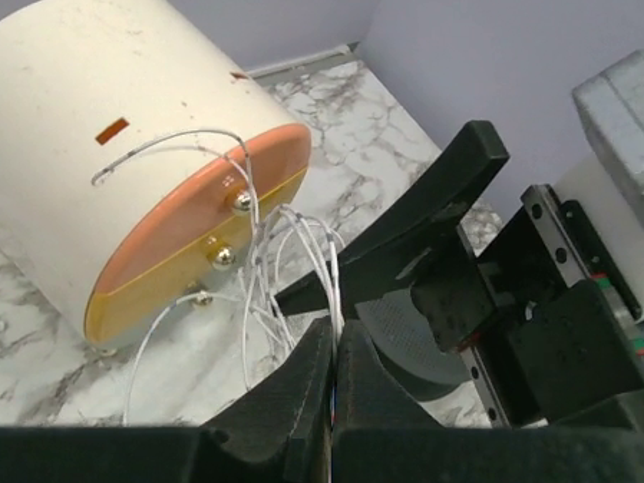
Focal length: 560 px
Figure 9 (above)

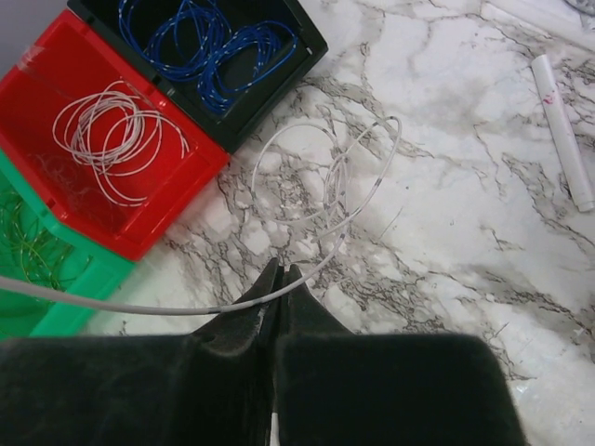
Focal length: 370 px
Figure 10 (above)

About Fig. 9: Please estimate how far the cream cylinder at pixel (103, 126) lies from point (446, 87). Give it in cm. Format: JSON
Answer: {"result_cm": 64}
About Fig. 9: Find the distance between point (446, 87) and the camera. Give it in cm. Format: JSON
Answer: {"result_cm": 88}
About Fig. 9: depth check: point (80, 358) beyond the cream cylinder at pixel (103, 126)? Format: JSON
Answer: {"result": true}
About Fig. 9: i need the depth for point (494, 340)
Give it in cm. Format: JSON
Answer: {"result_cm": 25}
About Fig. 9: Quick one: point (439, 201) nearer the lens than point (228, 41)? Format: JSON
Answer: {"result": true}
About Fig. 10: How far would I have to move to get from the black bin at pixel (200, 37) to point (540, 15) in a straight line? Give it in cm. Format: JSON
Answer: {"result_cm": 29}
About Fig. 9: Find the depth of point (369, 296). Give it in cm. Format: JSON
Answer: {"result_cm": 27}
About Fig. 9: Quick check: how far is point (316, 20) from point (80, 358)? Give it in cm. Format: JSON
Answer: {"result_cm": 57}
